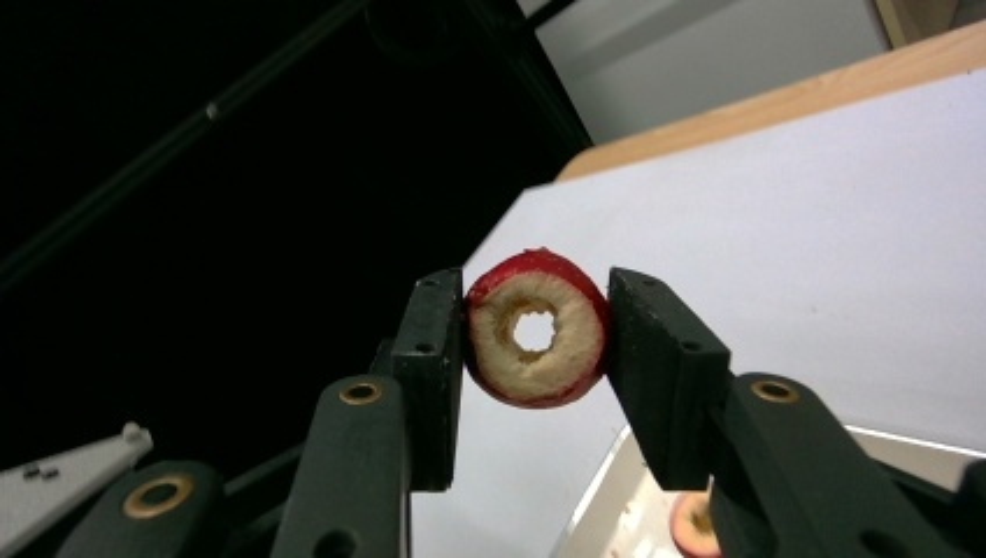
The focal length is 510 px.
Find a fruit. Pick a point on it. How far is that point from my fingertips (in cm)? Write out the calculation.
Where the fingertips would meet: pixel (532, 307), depth ≈ 11.2 cm
Fruit: pixel (536, 284), depth ≈ 8.5 cm
Forward = object depth - fingertip depth = 8.5 - 11.2 = -2.7 cm
Right of the fingertips ≈ -0.1 cm
Down from the fingertips ≈ -0.5 cm
Total distance = √(forward² + right² + down²) = √((-2.7)² + (-0.1)² + (-0.5)²) = 2.7 cm
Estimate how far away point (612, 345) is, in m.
0.091
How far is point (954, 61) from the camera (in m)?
0.307
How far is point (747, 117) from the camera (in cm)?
43.7
